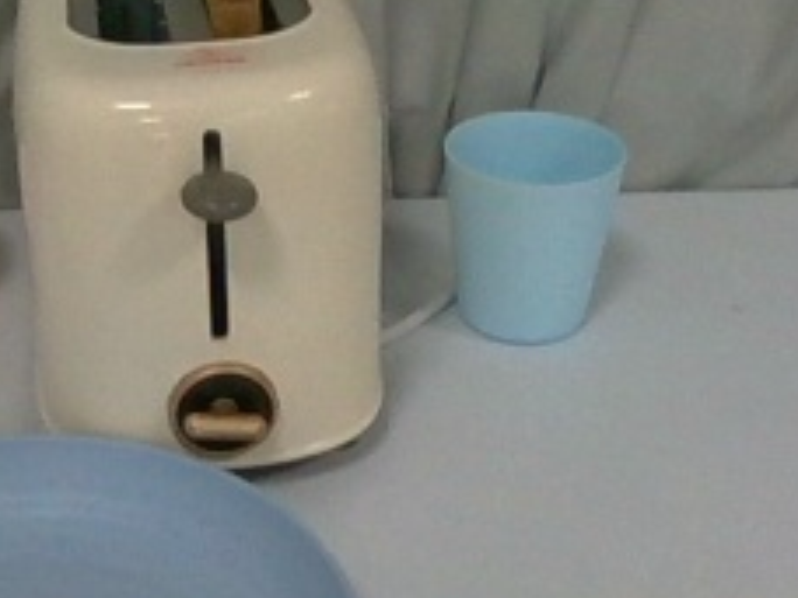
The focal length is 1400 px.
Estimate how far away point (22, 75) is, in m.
0.50
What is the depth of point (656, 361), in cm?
60.0
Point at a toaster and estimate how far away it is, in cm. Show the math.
Position in the image: (201, 176)
Opposite edges: (22, 192), (383, 192)
Size in pixels = 383 − 22 = 361 px
Real size ≈ 12.8 cm
Distance from the camera = focal length × real size / size in pixels = 1400 × 12.8 / 361 = 49.6 cm
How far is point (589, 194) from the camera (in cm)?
57.1
